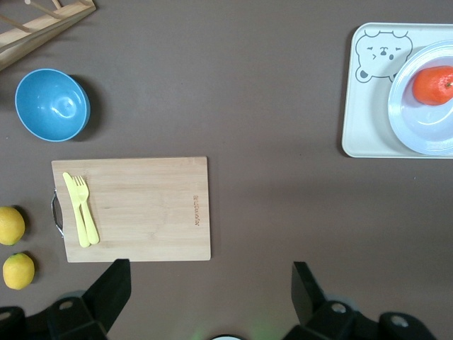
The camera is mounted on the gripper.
Would the centre of the photo get closer to the plate at (423, 127) if the plate at (423, 127) were nudged slightly rightward? no
Mirror this picture across its vertical midline: is the plate at (423, 127) now left or right of centre? left
